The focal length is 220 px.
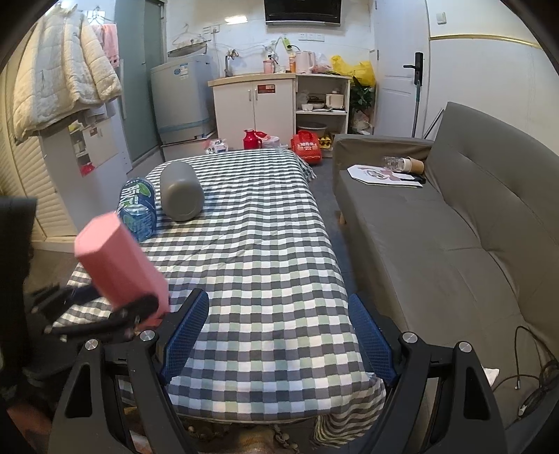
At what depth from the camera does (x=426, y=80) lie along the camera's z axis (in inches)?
33.34

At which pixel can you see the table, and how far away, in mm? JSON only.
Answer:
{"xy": [280, 244], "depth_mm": 266}

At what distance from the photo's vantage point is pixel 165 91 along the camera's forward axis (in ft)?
4.592

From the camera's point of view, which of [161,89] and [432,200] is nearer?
[432,200]

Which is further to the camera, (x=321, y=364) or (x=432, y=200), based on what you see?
(x=432, y=200)

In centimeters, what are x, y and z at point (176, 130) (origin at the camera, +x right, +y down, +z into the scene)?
(-95.5, -96.4, 166.8)

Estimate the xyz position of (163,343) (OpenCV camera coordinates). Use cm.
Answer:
(-4.4, 4.2, 6.6)

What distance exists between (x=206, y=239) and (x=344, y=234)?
0.884 m

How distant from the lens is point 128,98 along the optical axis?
45.26 inches

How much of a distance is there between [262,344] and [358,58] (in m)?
2.479

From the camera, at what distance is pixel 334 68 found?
154.7cm

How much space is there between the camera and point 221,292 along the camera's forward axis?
21.5cm

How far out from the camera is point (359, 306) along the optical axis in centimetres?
9.7

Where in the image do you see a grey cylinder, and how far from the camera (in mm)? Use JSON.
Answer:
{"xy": [182, 192], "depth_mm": 287}

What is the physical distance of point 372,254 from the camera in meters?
0.569

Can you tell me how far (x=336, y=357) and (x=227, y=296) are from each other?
12.1 centimetres

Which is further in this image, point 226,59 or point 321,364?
point 226,59

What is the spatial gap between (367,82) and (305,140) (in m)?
0.867

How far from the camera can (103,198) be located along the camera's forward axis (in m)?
1.066

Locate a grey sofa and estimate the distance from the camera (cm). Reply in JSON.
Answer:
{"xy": [454, 227], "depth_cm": 60.7}
